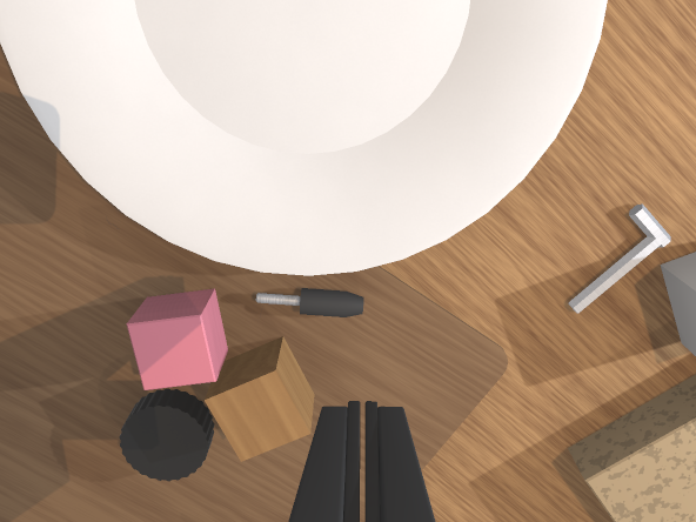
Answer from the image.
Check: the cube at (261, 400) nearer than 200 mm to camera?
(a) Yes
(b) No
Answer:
b
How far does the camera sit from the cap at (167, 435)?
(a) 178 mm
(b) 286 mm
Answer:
b
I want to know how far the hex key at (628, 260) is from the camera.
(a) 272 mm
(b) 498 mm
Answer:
a
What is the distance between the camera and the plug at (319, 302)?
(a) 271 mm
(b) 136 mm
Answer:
a
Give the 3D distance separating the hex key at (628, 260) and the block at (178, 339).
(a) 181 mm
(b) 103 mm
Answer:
a
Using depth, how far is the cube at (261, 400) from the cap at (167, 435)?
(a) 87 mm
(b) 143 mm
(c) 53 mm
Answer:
c
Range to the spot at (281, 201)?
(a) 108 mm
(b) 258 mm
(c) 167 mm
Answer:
b
